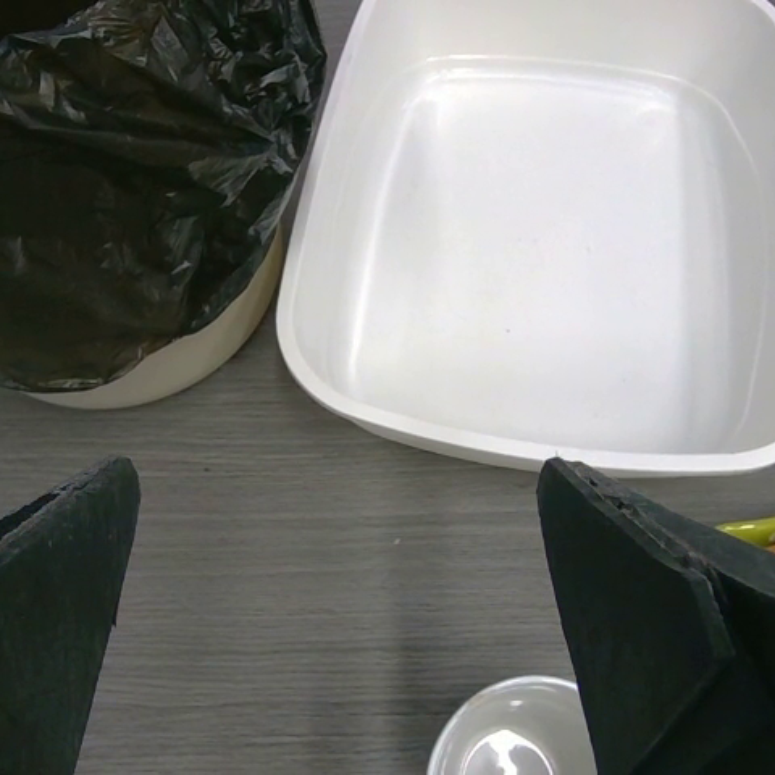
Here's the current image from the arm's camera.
Q: If only the left half of the picture were kept, would the part of the white tub near (559, 281) be cropped out?
A: yes
Q: Suppose a sheet of paper hides the photo's left half. Would most of the white tub near (559, 281) be hidden?
A: no
